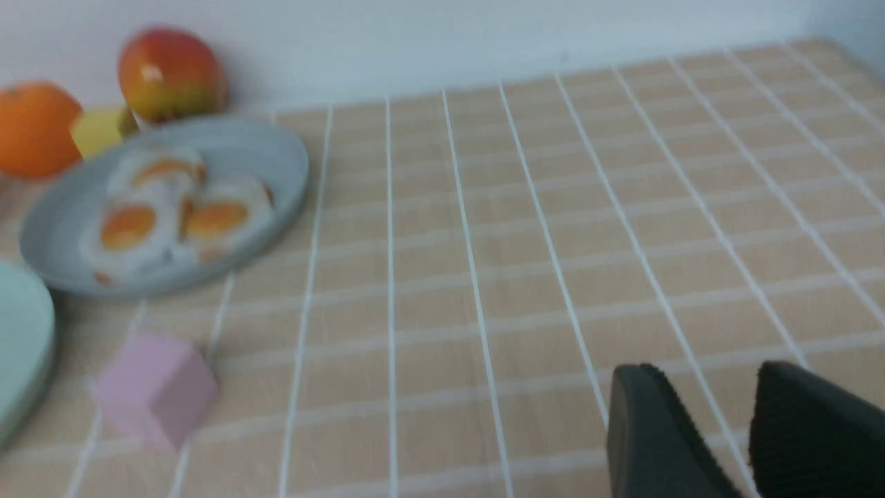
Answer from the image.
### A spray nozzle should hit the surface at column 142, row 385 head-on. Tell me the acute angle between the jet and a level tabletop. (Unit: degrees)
89

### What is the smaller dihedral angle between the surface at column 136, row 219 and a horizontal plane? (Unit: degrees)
3

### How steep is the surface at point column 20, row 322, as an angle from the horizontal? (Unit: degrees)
17

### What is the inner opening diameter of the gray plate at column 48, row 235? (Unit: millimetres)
176

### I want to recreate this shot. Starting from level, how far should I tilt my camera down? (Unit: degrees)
40

